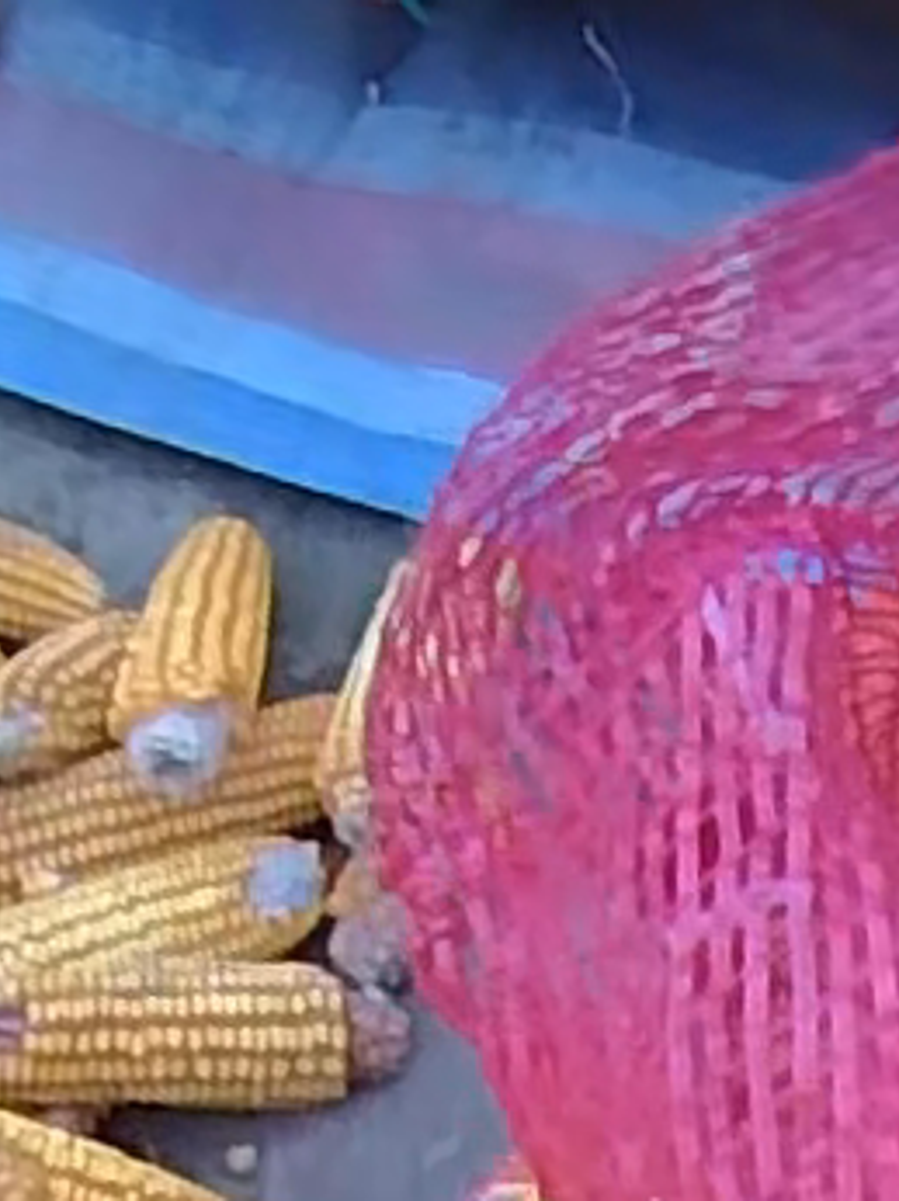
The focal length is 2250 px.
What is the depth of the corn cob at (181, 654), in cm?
75.5
